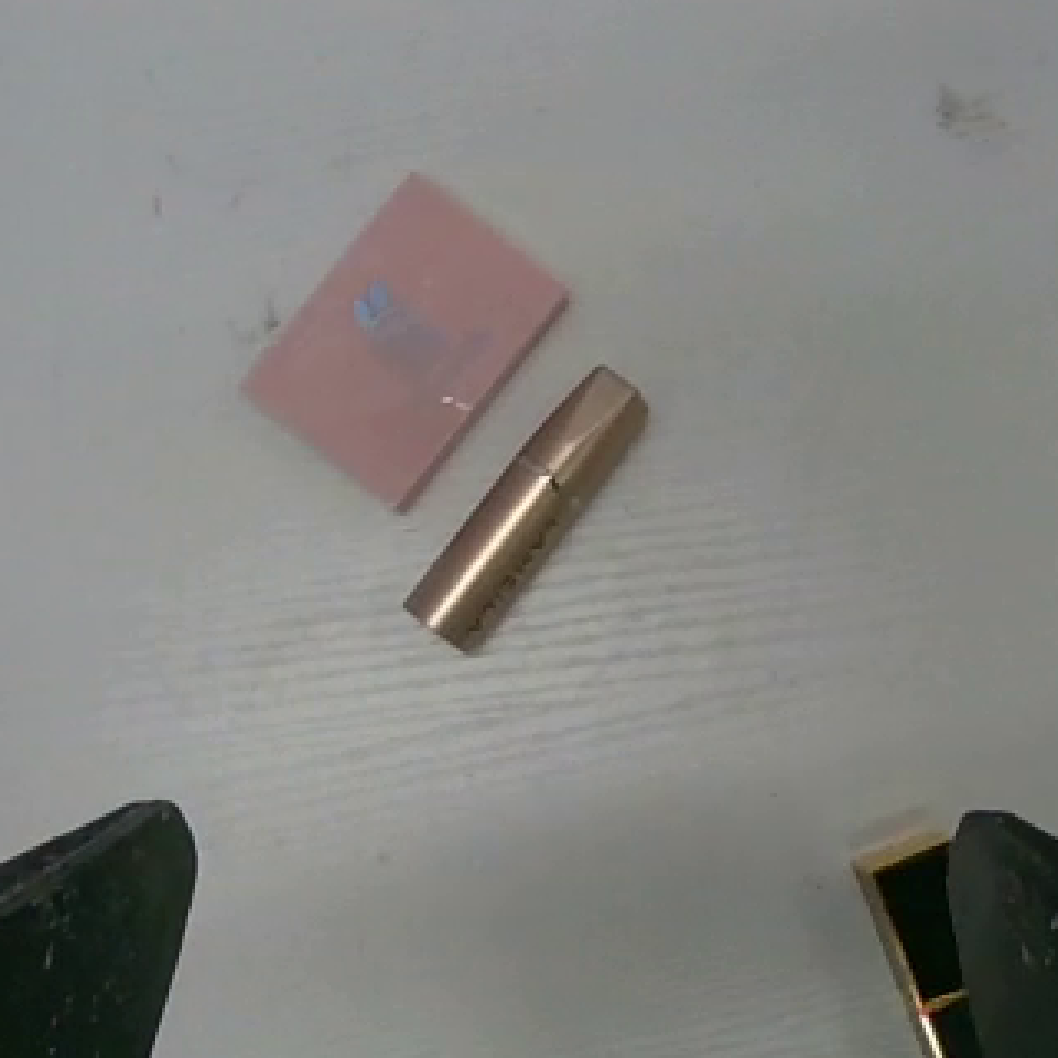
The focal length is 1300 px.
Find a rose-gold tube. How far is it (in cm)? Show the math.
Position in the image: (570, 457)
Edge pixels: (436, 630), (627, 381)
Size in pixels = sqrt((627 - 436)**2 + (630 - 381)**2) = 314 px
True size ~ 7.8 cm
Depth = focal length * true size / size in pixels = 1300 * 7.8 / 314 = 32.3 cm
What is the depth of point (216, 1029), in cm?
33.3
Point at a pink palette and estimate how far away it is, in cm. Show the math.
Position in the image: (428, 309)
Edge pixels: (321, 447), (492, 228)
Size in pixels = sqrt((492 - 321)**2 + (447 - 228)**2) = 278 px
True size ~ 7.1 cm
Depth = focal length * true size / size in pixels = 1300 * 7.1 / 278 = 33.2 cm
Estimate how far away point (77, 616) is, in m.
0.337
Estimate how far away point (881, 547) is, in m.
0.338
